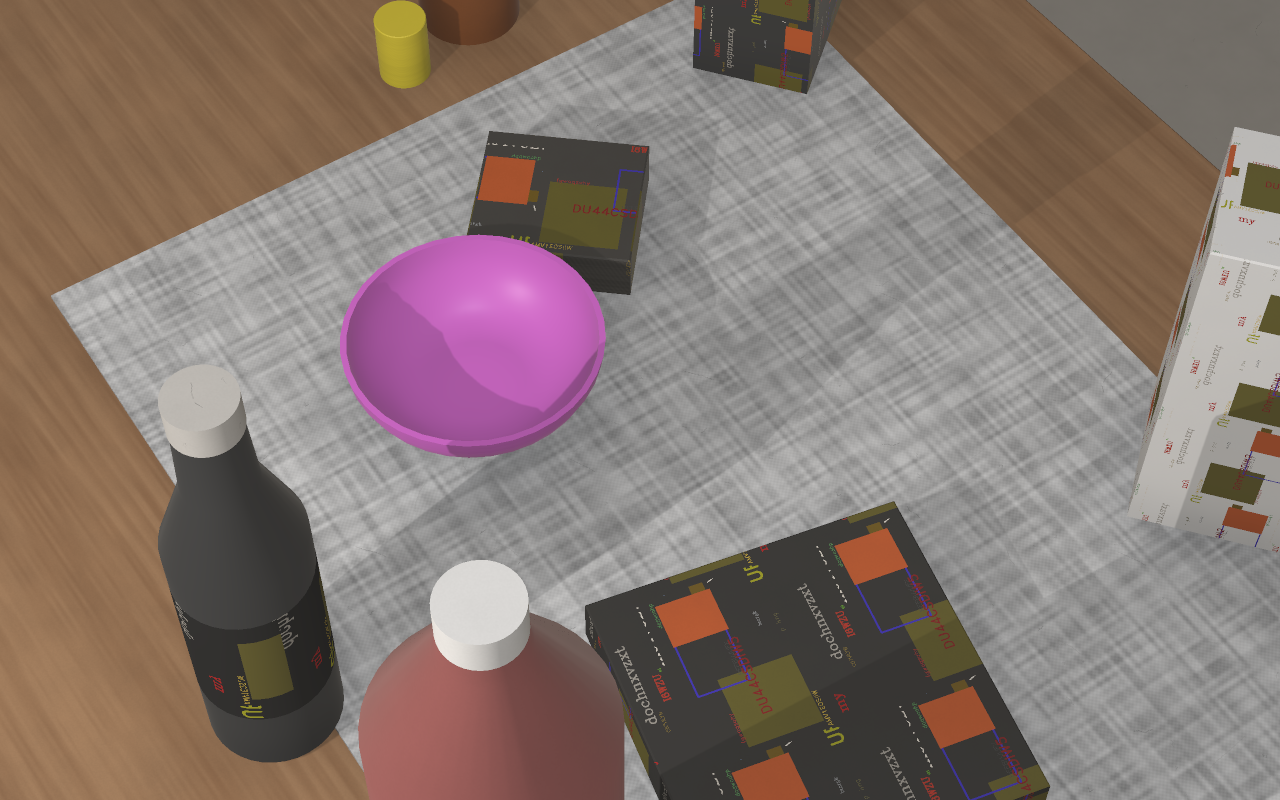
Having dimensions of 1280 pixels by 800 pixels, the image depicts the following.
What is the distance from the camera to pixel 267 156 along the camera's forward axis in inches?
48.65

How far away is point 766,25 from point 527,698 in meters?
0.58

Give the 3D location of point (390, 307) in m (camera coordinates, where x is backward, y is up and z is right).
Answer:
(-1.149, 0.045, -0.122)

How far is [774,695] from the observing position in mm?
1018

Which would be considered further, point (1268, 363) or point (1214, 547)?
point (1214, 547)

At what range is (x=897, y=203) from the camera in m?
1.22

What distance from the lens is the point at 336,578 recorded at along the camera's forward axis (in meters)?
1.08

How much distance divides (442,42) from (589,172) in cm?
14.8

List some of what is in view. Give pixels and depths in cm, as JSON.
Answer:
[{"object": "bottle", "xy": [244, 578], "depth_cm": 91.1}, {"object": "box", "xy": [566, 201], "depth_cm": 117.9}]

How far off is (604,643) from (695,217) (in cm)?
27.1

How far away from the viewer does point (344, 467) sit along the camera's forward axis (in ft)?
3.67

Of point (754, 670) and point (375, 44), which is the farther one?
point (375, 44)

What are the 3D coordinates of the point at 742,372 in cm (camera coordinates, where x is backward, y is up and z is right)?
(-115.2, 1.3, 5.0)

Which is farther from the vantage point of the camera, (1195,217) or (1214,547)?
(1195,217)

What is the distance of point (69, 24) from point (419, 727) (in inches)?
26.59

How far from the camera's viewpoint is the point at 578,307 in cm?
114.2

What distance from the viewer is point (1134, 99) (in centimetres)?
126.2

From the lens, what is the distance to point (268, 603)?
36.43 inches
